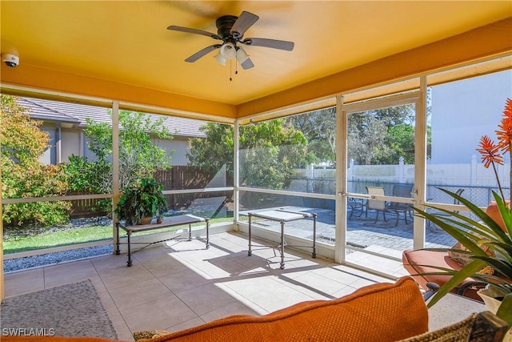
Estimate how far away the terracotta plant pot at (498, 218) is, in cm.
211.1
